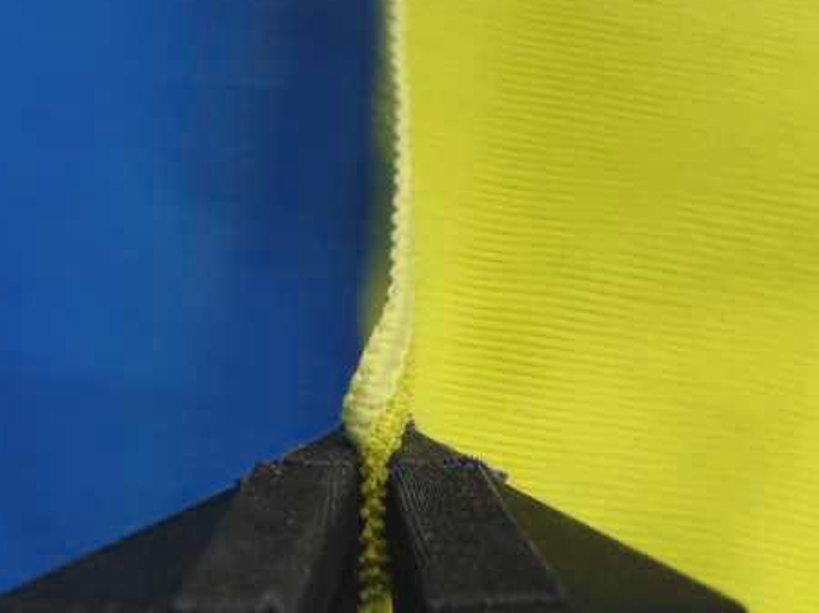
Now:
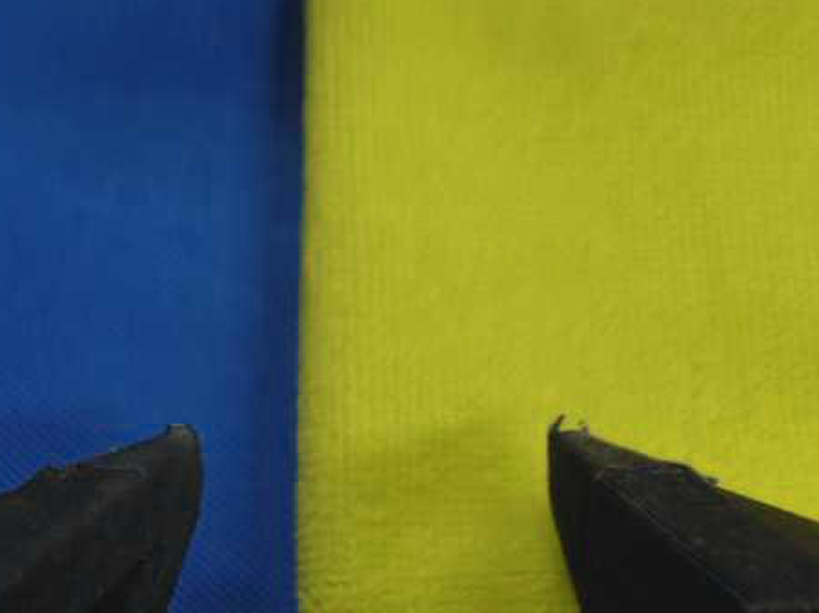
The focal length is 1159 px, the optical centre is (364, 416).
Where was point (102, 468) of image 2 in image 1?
on the gripper
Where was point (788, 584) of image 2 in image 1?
on the gripper
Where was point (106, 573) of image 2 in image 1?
on the gripper
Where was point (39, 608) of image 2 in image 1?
on the gripper
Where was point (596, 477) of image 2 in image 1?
on the gripper
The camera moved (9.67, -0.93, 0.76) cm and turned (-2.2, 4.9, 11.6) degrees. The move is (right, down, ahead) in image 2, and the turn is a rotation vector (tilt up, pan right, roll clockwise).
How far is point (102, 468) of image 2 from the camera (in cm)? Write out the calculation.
Same point in image 1: it moves with the camera, so can't triangulate
Depth by eye ≈ 13.8 cm
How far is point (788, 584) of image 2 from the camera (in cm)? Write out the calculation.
Same point in image 1: it moves with the camera, so can't triangulate
Depth by eye ≈ 9.9 cm
